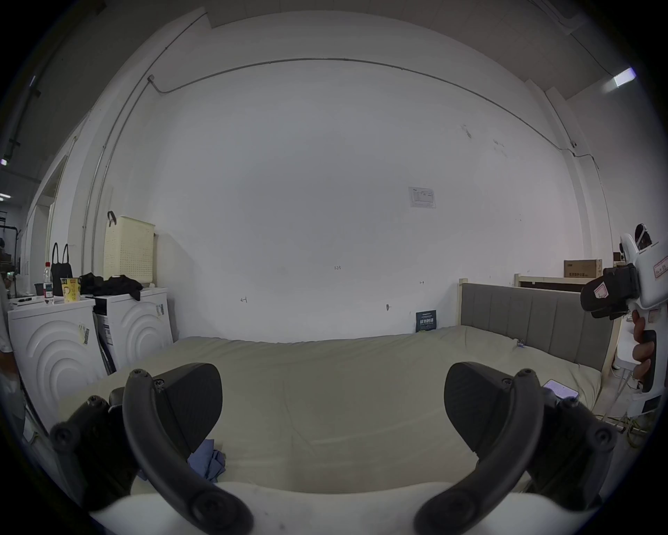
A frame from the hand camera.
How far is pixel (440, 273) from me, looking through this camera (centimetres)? It's 135.5 centimetres away.
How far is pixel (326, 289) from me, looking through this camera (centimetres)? It's 128.4 centimetres away.
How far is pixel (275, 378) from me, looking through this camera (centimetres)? It's 71.1 centimetres away.
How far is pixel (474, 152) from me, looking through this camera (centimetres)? It's 141.1 centimetres away.
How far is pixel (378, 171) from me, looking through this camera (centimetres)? It's 132.4 centimetres away.
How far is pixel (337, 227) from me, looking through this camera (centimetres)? It's 129.6 centimetres away.
